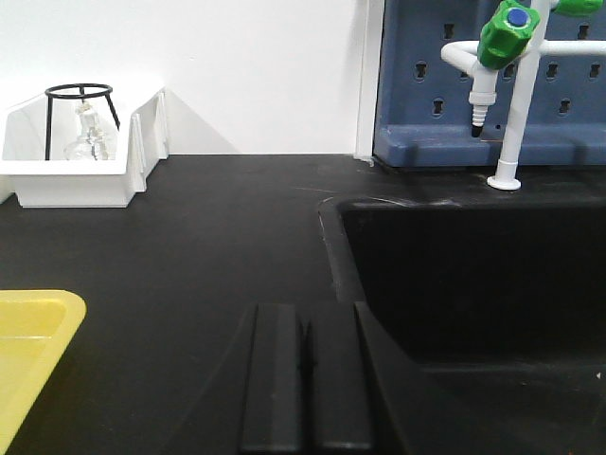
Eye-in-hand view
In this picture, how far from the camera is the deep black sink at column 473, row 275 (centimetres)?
Approximately 64.4 cm.
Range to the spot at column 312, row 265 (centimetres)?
Looks like 47.7 cm.
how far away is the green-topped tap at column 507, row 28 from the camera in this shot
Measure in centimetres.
Roughly 39.2 cm.
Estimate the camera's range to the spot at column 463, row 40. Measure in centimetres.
I'd estimate 70.6 cm.
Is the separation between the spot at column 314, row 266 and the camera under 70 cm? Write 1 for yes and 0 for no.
1
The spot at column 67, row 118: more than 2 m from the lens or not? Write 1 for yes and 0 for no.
0
